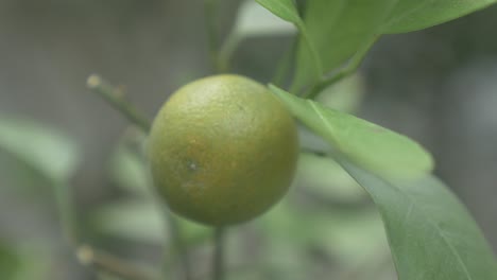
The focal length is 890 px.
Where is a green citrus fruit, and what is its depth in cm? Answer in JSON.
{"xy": [222, 150], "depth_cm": 24.8}
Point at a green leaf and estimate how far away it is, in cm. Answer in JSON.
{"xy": [361, 140], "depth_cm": 20.7}
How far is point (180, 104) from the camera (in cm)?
25.6
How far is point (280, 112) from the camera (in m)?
0.257
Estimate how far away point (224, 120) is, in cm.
24.9
